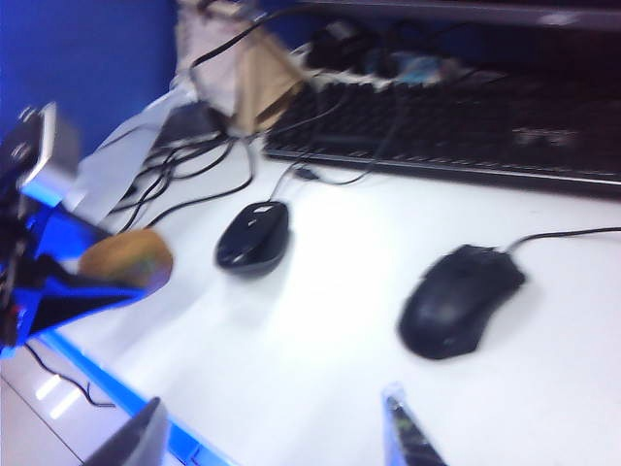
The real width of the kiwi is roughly 1.7in.
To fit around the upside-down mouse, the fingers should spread 2.5in.
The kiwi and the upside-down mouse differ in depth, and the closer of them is the kiwi.
